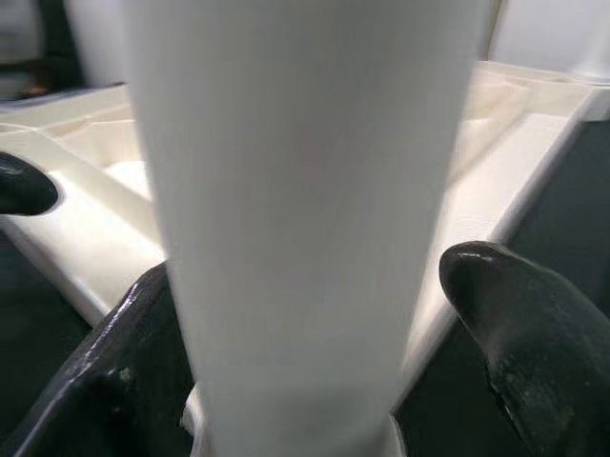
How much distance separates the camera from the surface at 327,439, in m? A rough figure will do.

About 0.07 meters

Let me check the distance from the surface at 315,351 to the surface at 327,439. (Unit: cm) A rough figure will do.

About 2 centimeters

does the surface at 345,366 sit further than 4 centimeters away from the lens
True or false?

True

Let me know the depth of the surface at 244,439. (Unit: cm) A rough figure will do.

About 7 centimeters

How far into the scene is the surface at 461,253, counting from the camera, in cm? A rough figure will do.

About 9 centimeters

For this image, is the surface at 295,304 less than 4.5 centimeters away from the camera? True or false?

False

